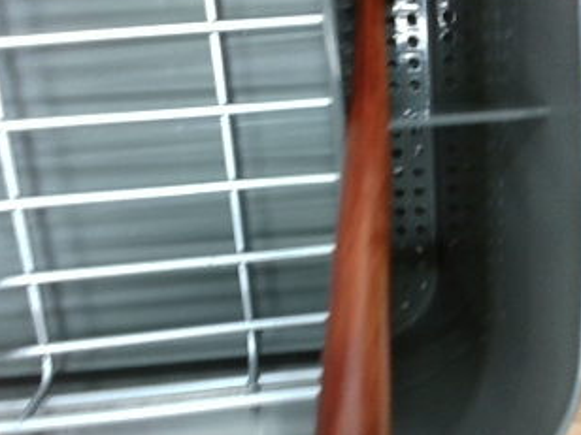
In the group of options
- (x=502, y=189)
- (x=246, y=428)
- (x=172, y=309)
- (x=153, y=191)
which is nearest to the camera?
(x=502, y=189)

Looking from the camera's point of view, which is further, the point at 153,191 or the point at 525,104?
the point at 153,191

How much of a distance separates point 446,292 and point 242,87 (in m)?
0.12

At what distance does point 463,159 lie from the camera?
0.20 m

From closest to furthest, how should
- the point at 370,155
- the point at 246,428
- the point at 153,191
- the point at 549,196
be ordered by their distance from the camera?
the point at 370,155
the point at 549,196
the point at 246,428
the point at 153,191

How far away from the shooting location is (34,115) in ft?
0.78

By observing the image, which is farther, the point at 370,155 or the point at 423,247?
the point at 423,247

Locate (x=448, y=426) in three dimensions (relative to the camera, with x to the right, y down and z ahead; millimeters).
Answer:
(49, 65, 179)

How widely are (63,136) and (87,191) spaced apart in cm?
2.4

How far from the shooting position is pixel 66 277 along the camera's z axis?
0.773 feet

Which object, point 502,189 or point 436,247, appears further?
point 436,247

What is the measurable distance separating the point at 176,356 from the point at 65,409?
0.162 ft

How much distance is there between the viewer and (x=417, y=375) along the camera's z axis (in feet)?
0.69

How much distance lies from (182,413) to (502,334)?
118mm

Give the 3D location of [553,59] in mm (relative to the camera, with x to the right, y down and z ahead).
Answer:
(61, -36, 132)

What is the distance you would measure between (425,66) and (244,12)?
2.91 inches

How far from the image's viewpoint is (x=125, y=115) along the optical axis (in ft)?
0.73

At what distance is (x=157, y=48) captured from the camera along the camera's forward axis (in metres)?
0.23

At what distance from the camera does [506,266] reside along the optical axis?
0.17 m

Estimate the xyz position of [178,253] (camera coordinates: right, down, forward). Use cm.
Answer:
(-4.9, 1.6, 25.3)

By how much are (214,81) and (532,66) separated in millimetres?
131

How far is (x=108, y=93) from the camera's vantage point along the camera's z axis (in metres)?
0.24

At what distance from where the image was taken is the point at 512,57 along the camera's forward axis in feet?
0.51
